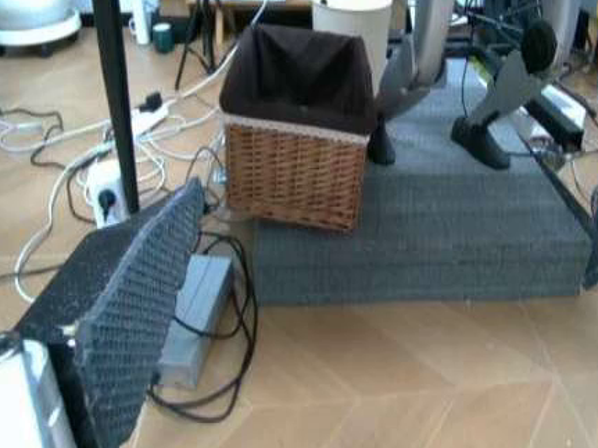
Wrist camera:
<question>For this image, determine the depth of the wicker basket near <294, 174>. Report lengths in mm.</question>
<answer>952</answer>
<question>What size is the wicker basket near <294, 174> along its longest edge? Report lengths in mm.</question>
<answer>284</answer>
